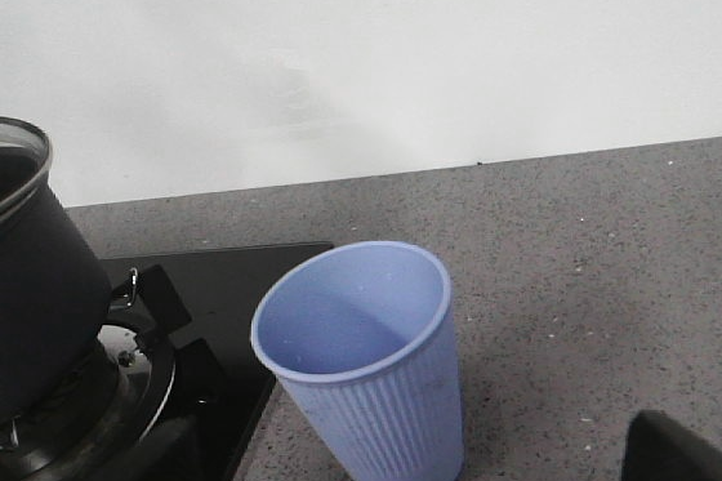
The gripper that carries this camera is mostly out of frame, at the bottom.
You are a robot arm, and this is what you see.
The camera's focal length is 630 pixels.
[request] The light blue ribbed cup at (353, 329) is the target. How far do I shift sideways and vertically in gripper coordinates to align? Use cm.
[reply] 2.8 centimeters left and 5.2 centimeters down
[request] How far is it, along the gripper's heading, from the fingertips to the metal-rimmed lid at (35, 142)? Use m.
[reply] 0.249 meters
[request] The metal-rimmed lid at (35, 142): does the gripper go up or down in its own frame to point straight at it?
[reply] up
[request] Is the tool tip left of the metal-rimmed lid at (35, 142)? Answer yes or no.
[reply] no
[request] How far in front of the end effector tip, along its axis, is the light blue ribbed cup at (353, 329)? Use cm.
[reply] 17.5 centimeters
